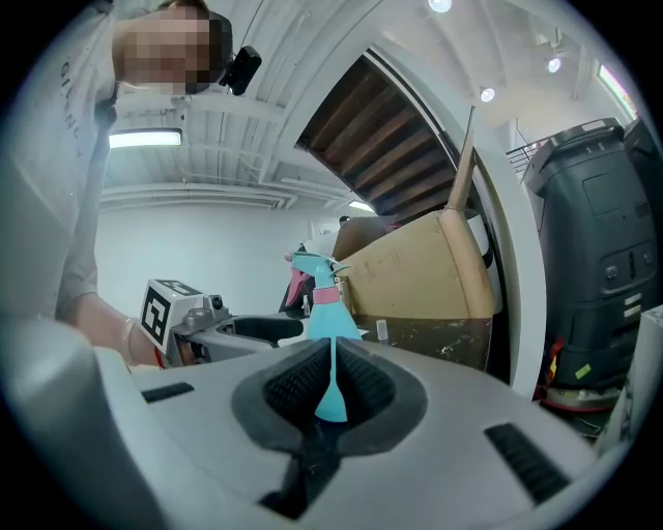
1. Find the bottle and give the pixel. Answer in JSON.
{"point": [323, 299]}
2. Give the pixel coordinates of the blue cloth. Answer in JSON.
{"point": null}
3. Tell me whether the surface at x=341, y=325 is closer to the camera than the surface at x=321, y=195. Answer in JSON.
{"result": true}
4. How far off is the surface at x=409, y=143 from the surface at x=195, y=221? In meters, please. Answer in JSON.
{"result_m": 3.10}
